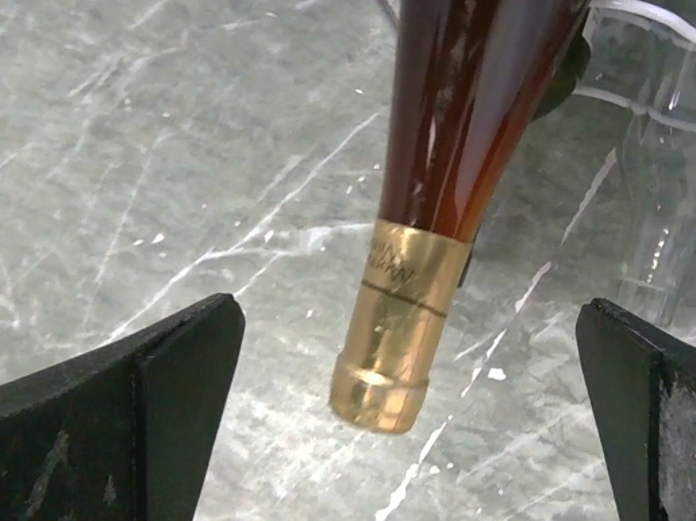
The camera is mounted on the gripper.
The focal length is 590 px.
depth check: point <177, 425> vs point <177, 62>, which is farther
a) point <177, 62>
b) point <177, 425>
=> a) point <177, 62>
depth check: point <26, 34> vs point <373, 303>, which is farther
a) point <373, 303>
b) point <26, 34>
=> b) point <26, 34>
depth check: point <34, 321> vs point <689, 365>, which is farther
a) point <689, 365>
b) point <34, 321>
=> b) point <34, 321>
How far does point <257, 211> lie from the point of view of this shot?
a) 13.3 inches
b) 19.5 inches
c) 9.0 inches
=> a) 13.3 inches
